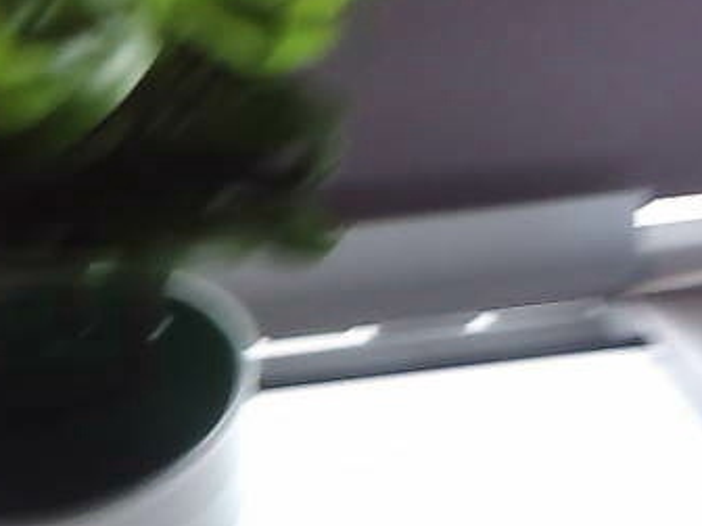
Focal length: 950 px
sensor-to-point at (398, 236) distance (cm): 61.2
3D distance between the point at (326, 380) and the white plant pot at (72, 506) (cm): 26.5
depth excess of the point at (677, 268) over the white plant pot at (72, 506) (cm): 32.8
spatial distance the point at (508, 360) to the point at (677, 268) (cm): 15.4
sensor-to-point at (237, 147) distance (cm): 26.0
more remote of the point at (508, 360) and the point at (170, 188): point at (508, 360)
